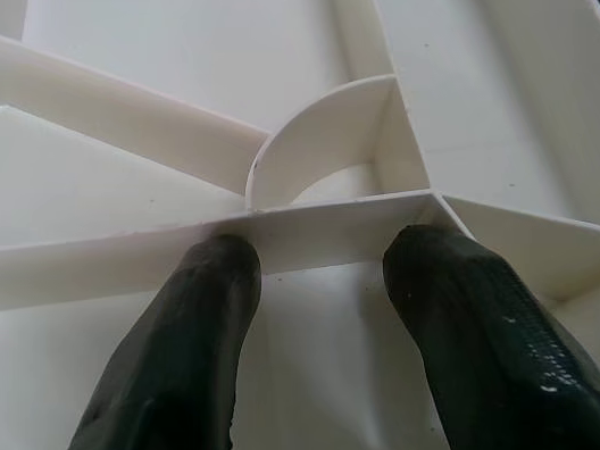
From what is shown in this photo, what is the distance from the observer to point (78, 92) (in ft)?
0.39

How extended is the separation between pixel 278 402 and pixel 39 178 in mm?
87

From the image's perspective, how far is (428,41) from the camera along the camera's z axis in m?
0.16

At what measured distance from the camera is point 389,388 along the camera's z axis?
0.10 meters

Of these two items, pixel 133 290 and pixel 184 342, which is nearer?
pixel 184 342

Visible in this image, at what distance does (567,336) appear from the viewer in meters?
0.06

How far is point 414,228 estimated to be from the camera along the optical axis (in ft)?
0.29

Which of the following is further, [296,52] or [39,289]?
[296,52]

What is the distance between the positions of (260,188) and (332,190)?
0.03 metres

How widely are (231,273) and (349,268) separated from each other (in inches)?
1.64

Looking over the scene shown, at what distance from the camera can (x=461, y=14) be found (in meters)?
0.17

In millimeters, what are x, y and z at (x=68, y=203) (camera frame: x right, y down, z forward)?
(-61, -6, 119)

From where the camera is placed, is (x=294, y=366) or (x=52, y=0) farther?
(x=52, y=0)

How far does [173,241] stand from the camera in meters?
0.09

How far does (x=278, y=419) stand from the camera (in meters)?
0.10

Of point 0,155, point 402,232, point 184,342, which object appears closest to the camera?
point 184,342

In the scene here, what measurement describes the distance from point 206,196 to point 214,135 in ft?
0.05

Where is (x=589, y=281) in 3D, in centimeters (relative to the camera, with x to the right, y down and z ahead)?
(6.3, 1.2, 10.1)

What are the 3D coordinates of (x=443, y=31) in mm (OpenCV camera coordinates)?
(50, -67, 162)

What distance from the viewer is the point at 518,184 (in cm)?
13.3

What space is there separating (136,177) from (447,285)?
0.09 m

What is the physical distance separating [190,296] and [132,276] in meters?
0.04

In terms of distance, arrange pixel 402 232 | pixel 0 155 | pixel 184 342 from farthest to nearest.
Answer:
pixel 0 155 > pixel 402 232 > pixel 184 342
